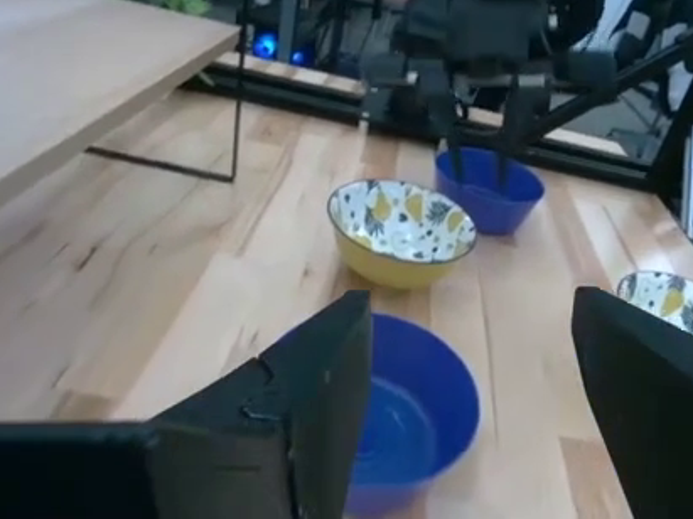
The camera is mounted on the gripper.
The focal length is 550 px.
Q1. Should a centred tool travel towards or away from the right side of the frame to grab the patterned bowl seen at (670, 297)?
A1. Towards.

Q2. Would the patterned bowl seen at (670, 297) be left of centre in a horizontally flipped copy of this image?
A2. Yes.

